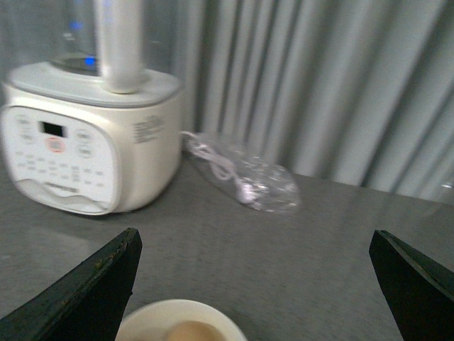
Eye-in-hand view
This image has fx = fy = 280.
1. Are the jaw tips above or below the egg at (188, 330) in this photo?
above
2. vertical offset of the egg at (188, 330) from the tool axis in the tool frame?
down: 0.159 metres
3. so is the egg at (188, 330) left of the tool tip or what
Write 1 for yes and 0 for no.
1
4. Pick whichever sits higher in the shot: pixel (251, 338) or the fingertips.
the fingertips
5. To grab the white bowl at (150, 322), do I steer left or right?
left
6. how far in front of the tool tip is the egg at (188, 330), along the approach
about 0.060 metres
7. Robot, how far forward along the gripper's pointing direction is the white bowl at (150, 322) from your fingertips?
about 0.069 metres
